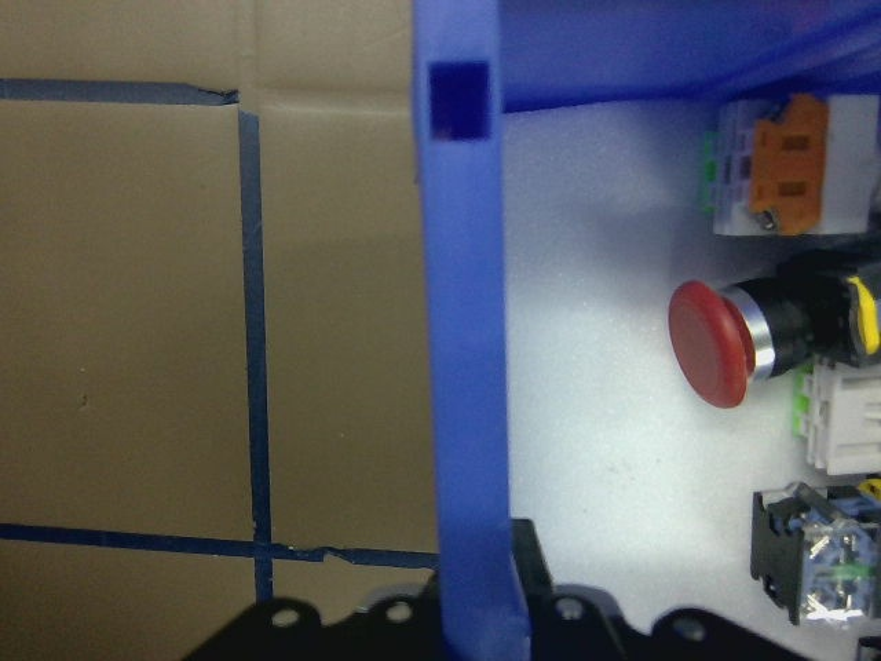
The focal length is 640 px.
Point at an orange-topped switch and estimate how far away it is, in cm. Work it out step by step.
Pixel: (788, 165)
Endpoints: (752, 161), (823, 166)
Size in pixels = √((823 − 752)² + (166 − 161)²) = 71 px
Physical size ≈ 2.5 cm
Distance = focal length × physical size ÷ size in pixels = 640 × 2.5 ÷ 71 = 22.5 cm
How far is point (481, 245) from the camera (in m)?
0.092
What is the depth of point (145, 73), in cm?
30.9
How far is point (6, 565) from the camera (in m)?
0.368
